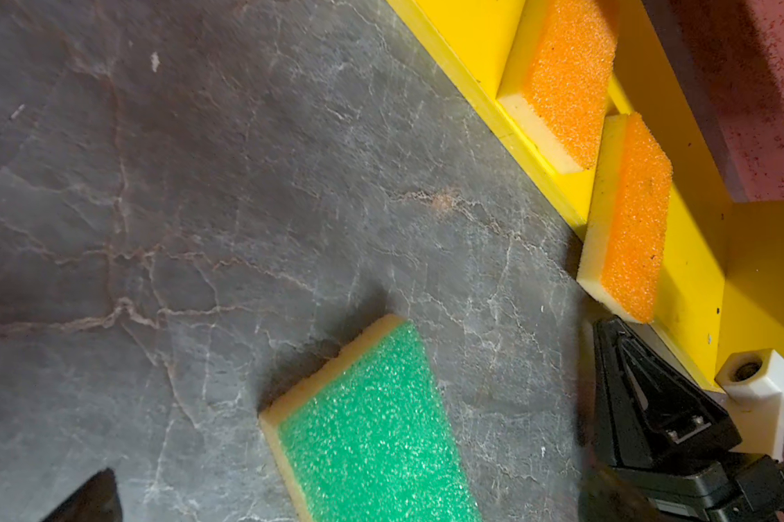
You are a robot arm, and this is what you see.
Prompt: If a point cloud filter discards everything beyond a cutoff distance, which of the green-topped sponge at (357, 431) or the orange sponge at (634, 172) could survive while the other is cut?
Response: The green-topped sponge

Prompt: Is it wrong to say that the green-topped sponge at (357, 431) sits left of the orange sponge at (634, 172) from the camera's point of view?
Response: No

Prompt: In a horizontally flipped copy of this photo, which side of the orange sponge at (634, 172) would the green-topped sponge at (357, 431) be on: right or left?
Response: Right

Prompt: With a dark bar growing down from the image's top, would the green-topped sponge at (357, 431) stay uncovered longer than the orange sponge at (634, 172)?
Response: Yes

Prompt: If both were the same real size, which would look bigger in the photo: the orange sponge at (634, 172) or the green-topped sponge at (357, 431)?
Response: The green-topped sponge

